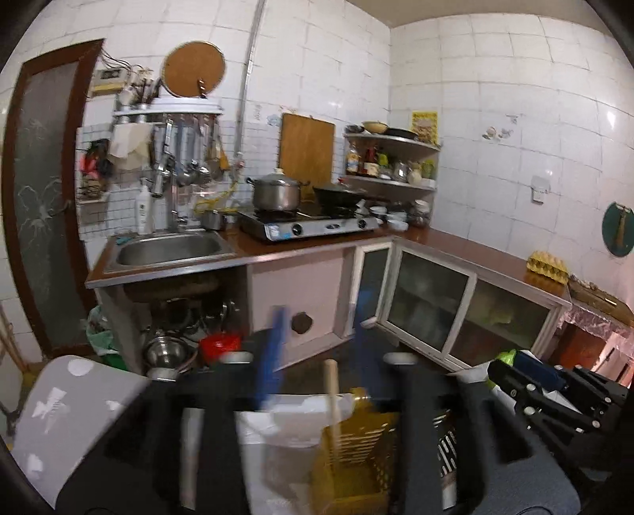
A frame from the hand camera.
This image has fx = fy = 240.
Distance of the spot at pixel (330, 205) from the lens?
1. 1 foot
2. 2 feet
3. 4 feet
3

What's the camera's distance to the spot at pixel (337, 213)?
1. 4 feet
2. 8 feet
1

Would the yellow slotted utensil holder at pixel (357, 456) be more than 0.4 feet from the camera in this shot?
1. Yes
2. No
1

Depth check: is the spot at pixel (516, 262) in front of the spot at pixel (399, 107) from the camera's point of view?
1. Yes
2. No
1

What depth would a depth sensor at the camera report for the spot at pixel (264, 252)?
1. 3 feet
2. 2 feet
1

Please give distance of the yellow slotted utensil holder at pixel (357, 456) from the spot at pixel (485, 302).
1. 4 feet
2. 12 feet
3. 7 feet
4. 20 feet
1

is the spot at pixel (485, 302) more distant from the lens than the spot at pixel (343, 362)
1. Yes
2. No
2

